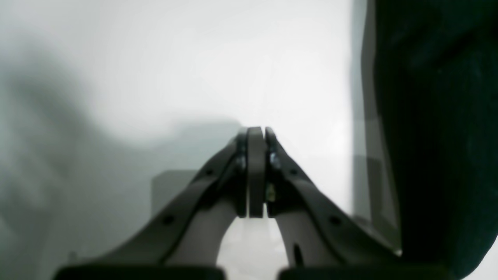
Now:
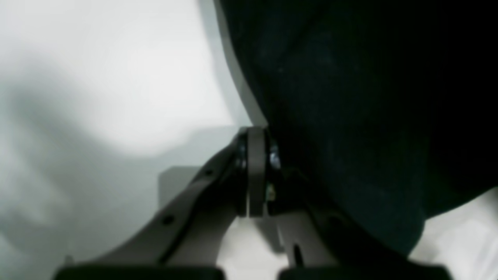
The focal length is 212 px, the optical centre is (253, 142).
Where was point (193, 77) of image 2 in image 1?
[311, 88]
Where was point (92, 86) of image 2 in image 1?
[219, 84]
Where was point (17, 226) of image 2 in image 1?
[119, 200]
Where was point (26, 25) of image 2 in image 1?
[169, 22]
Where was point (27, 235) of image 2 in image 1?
[127, 210]
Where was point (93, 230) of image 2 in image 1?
hidden
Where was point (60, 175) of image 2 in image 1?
[171, 158]
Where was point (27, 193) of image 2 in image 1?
[136, 171]
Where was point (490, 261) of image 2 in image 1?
out of view
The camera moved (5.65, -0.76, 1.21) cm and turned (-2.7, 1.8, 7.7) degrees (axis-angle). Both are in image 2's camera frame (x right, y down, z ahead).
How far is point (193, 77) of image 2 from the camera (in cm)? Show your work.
In image 1: (311, 88)
Lens distortion: small
Corrected for the turn = (311, 88) rotated by (2.7, -1.8, -7.7) degrees = (296, 71)
Parallax in x = 296 − 193 = 103 px
Pixels from centre = 296 − 253 = 43 px
Depth = (focal length × move right − pixels from centre × move ahead) ÷ parallax = (212 × 5.65 − 43 × 1.21) ÷ 103 = (1197.8 − 52.03) ÷ 103 = 1145.77 ÷ 103 = 11.1 cm
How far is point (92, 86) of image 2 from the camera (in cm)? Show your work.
In image 1: (219, 84)
Lens distortion: small
Corrected for the turn = (219, 84) rotated by (2.7, -1.8, -7.7) degrees = (203, 78)
Parallax in x = 203 − 92 = 111 px
Pixels from centre = 203 − 253 = -50 px
Depth = (focal length × move right − pixels from centre × move ahead) ÷ parallax = (212 × 5.65 − (-50) × 1.21) ÷ 111 = (1197.8 − (-60.5)) ÷ 111 = 1258.3 ÷ 111 = 11.3 cm
